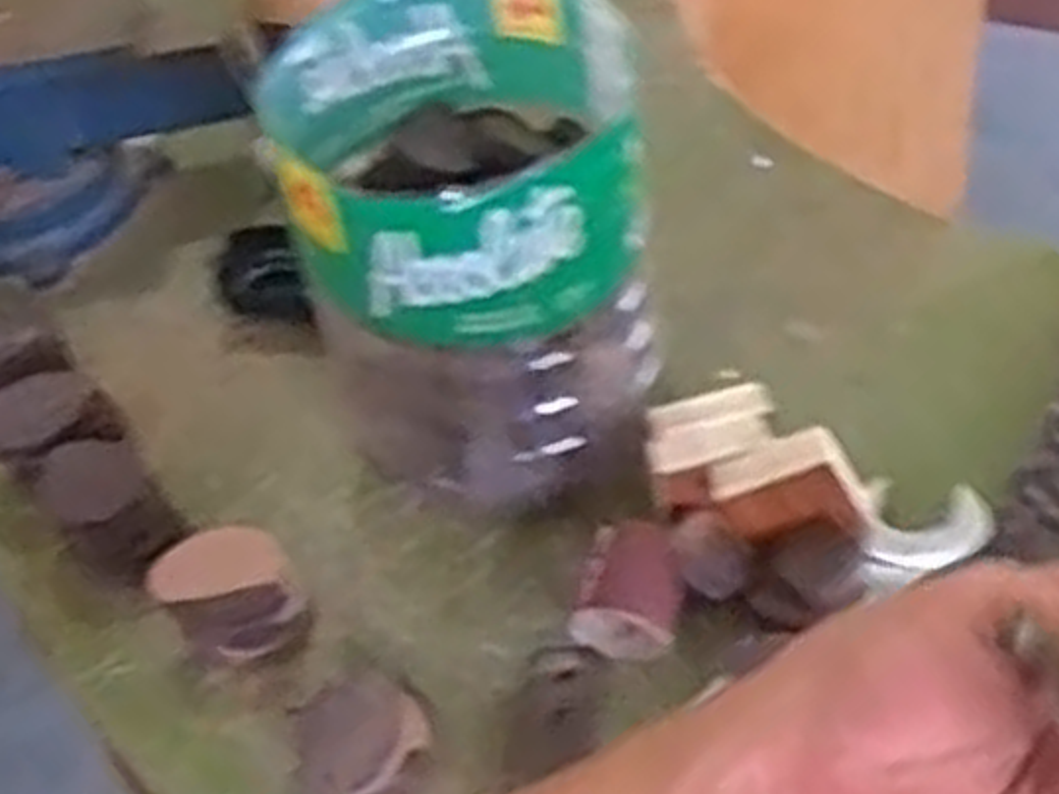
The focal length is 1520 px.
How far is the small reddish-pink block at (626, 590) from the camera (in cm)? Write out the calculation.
Opposite edges: (627, 519), (627, 662)
True size ≈ 5.7 cm
Apparent size = 662 - 519 = 143 px
Depth = focal length × true size / apparent size = 1520 × 5.7 / 143 = 60.6 cm
